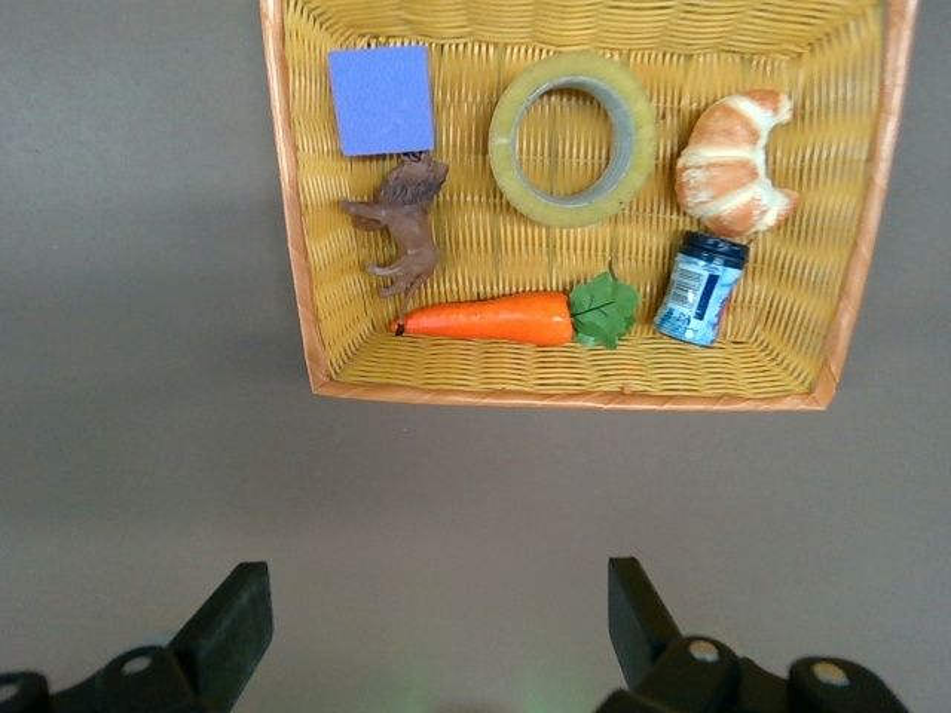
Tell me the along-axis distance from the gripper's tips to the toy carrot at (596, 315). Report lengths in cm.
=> Around 27.8 cm.
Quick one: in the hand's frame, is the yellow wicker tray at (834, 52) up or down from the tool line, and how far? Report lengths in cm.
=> 23.4 cm up.
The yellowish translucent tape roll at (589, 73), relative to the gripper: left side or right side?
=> Right.
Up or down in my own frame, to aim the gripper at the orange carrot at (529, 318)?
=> Up.
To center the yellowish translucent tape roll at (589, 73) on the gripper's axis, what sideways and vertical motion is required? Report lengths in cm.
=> 8.3 cm to the right, 21.7 cm up.
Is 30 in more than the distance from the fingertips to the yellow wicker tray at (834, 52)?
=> Yes.
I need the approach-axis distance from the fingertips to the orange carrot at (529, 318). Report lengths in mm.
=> Around 283 mm.
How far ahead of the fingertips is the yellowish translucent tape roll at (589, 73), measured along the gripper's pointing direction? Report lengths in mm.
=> Around 226 mm.
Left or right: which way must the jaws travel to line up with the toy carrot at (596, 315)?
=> Right.
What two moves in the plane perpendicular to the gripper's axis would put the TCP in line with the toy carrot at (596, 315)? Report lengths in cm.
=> 10.2 cm to the right, 6.0 cm up.
